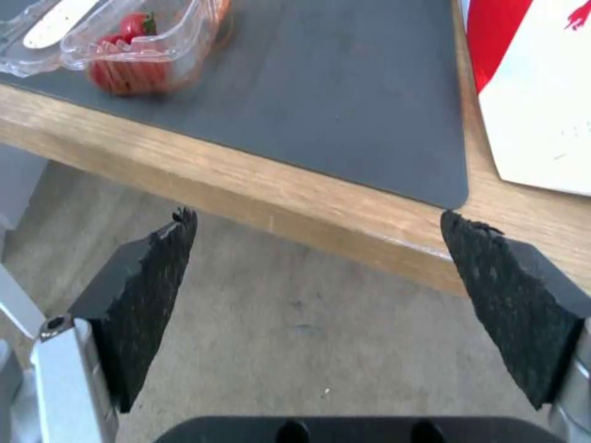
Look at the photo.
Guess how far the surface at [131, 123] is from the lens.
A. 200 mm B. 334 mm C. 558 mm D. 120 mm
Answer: A
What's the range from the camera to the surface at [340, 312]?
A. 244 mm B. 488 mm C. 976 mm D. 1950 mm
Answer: C
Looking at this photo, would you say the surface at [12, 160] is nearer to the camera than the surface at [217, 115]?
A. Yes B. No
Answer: B
